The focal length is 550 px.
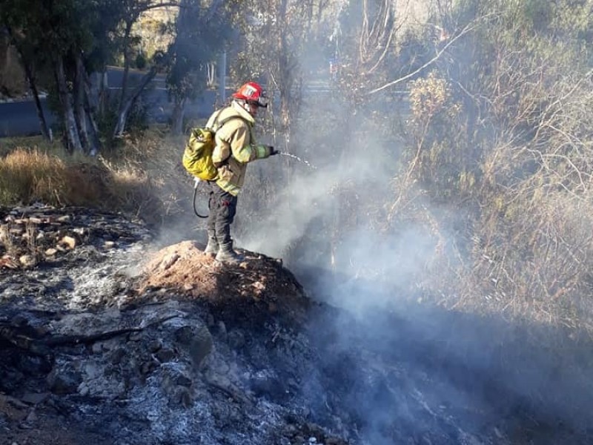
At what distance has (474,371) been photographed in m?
6.55

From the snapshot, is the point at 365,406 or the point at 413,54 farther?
the point at 413,54

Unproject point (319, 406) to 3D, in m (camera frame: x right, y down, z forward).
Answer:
(0.18, 1.51, 4.50)

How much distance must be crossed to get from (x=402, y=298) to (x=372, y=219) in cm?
129

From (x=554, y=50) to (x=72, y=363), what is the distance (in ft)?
28.0

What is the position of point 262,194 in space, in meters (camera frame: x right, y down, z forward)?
(-0.51, -0.41, 8.20)

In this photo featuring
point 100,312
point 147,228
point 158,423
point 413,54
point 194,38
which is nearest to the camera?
point 158,423

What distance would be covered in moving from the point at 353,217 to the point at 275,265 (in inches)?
102

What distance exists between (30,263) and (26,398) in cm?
208

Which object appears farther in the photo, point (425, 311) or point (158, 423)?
point (425, 311)

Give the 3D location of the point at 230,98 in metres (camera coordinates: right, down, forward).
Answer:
(-1.02, -1.91, 8.46)

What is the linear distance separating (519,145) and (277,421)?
6.08m

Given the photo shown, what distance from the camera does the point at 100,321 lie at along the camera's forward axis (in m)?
4.43

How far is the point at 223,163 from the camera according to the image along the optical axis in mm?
4855

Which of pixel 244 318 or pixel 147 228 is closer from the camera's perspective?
pixel 244 318

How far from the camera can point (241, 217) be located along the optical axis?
8078mm

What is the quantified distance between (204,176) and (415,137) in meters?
4.30

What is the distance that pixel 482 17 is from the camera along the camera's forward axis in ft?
27.0

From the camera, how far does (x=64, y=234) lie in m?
6.00

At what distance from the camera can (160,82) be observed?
21469 mm

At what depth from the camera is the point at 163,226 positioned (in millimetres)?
7367

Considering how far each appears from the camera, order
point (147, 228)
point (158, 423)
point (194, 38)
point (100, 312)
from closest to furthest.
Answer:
1. point (158, 423)
2. point (100, 312)
3. point (147, 228)
4. point (194, 38)

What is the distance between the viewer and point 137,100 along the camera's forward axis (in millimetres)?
11406
